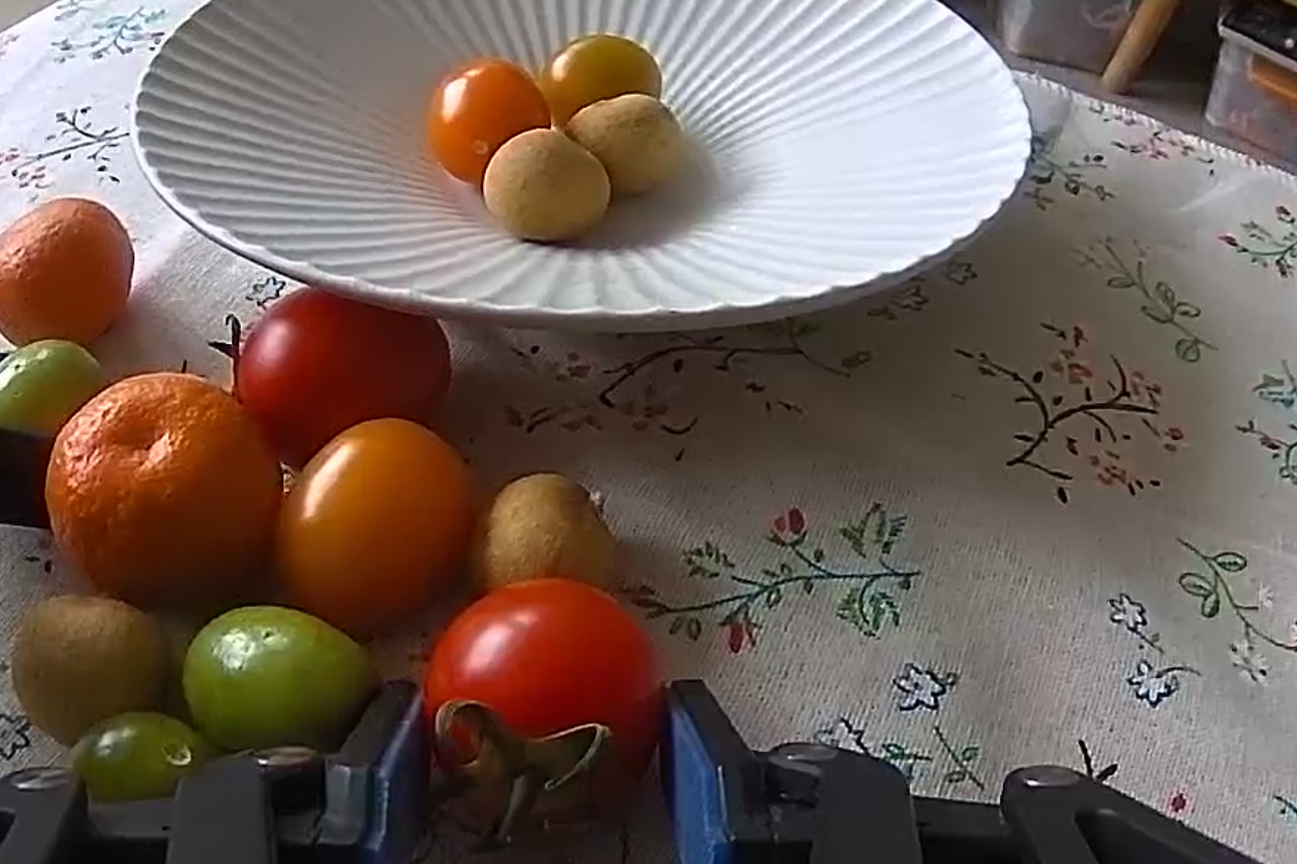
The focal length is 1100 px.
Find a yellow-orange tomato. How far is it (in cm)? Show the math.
Location: (383, 510)
Endpoints: (295, 485), (462, 567)
Span in pixels = sqrt((462 - 295)^2 + (567 - 485)^2) = 186 px
Physical span ≈ 3.0 cm
Distance from the camera = focal length * physical span / span in pixels = 1100 * 3.0 / 186 = 17.7 cm
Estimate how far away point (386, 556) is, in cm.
17.0
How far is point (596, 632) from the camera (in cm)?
13.0
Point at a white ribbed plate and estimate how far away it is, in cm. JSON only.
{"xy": [850, 117], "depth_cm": 25.5}
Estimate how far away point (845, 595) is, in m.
0.183
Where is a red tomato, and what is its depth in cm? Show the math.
Location: (554, 657)
Endpoints: (524, 739), (601, 591)
Span in pixels = sqrt((601 - 524)^2 + (739 - 591)^2) = 167 px
Physical span ≈ 2.0 cm
Distance from the camera = focal length * physical span / span in pixels = 1100 * 2.0 / 167 = 13.2 cm
